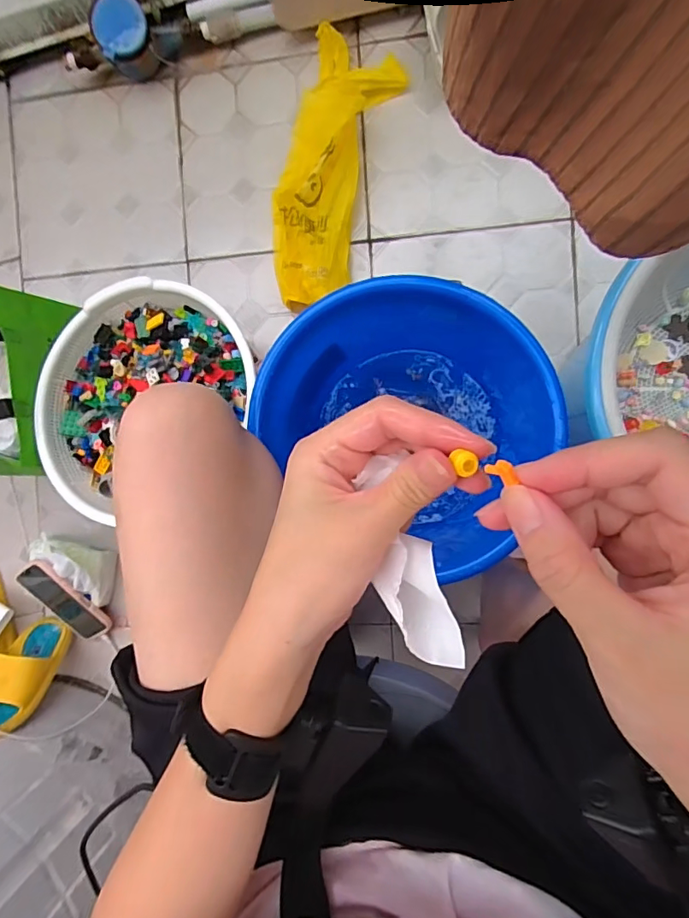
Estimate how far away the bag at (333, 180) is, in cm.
74.1
